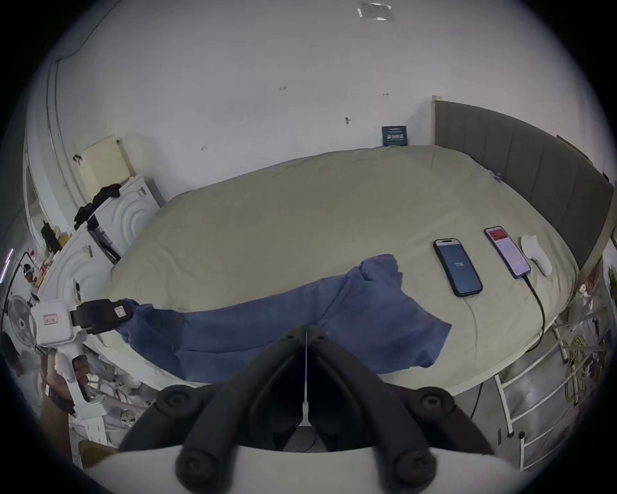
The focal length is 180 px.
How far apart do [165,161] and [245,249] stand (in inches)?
51.65

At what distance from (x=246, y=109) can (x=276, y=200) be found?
0.761m

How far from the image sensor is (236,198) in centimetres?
76.2

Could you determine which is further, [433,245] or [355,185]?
[355,185]

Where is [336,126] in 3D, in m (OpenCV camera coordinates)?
(0.169, -0.740, 0.955)

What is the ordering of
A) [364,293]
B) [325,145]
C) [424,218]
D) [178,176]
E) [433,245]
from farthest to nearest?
[178,176] → [325,145] → [424,218] → [433,245] → [364,293]

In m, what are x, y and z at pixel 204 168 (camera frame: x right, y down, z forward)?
(-0.764, -0.580, 1.120)

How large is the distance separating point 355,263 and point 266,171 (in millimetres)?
831

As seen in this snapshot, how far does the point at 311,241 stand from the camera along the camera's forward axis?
1.446 ft

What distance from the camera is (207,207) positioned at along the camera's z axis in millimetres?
770

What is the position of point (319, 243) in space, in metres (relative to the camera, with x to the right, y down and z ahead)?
(0.026, -0.009, 0.428)

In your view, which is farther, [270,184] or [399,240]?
[270,184]

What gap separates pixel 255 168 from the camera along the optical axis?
3.741 feet

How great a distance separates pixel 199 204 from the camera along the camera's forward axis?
84.2cm

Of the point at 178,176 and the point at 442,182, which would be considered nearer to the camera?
the point at 442,182

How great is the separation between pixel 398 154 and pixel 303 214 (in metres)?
0.646

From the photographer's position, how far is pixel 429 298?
274 millimetres

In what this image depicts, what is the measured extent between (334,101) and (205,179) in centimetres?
104.6

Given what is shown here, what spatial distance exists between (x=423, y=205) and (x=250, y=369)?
0.554 m

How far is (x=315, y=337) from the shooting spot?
0.092m

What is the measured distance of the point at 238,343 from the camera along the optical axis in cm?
26.6

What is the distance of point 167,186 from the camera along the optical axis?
1188mm

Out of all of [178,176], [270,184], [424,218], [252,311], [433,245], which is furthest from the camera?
[178,176]
